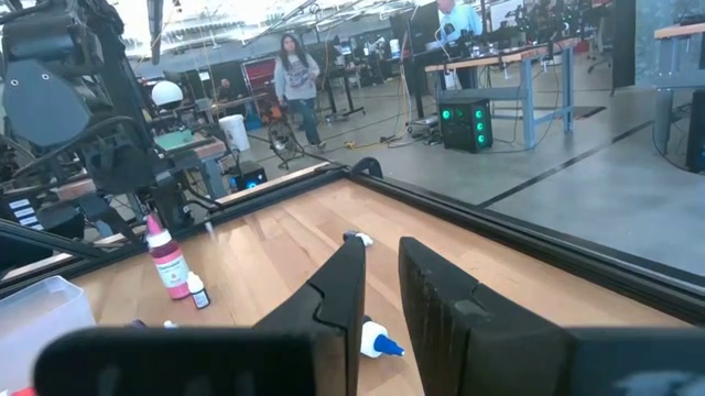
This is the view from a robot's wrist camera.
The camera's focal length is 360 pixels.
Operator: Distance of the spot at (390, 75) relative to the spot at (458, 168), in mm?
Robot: About 1923 mm
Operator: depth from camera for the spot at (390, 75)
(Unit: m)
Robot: About 4.47 m
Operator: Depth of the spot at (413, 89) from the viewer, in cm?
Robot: About 421 cm
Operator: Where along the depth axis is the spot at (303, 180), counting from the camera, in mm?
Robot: About 829 mm
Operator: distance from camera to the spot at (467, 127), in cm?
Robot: About 335 cm
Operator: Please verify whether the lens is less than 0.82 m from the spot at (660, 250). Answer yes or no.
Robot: No
